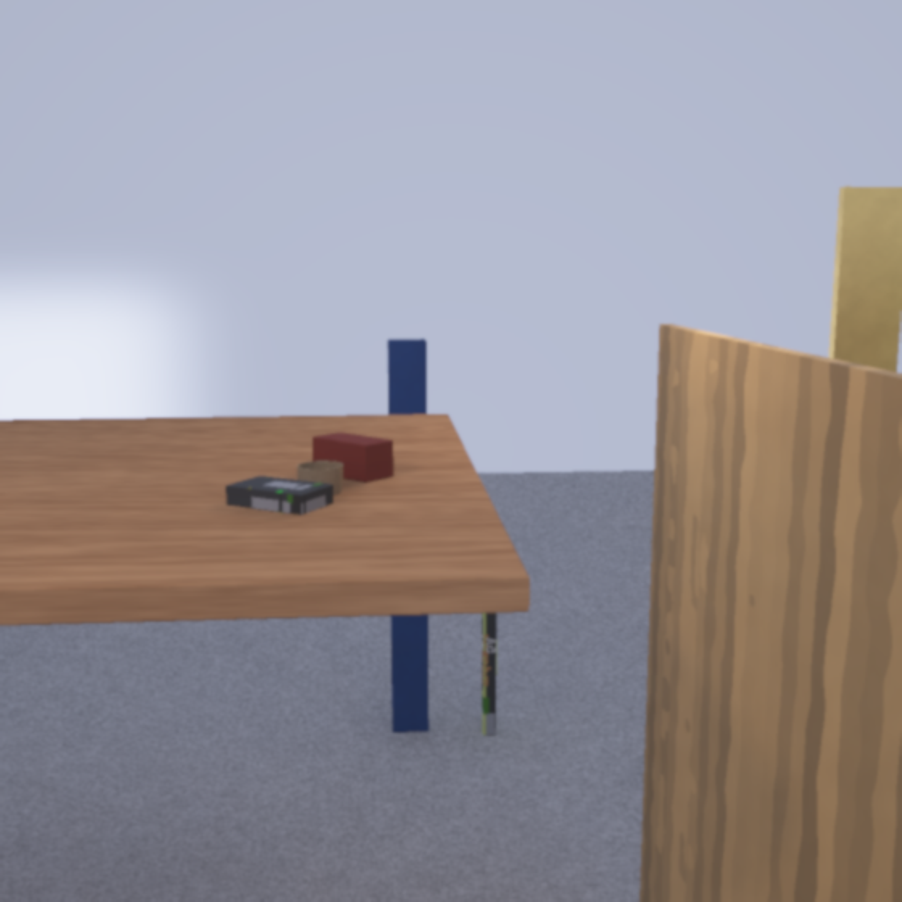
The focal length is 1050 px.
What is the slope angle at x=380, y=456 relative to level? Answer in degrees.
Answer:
90
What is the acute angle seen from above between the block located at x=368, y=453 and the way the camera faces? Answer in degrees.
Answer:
49
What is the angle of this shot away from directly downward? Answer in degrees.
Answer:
80
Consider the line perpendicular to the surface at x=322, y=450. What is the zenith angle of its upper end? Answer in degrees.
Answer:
90
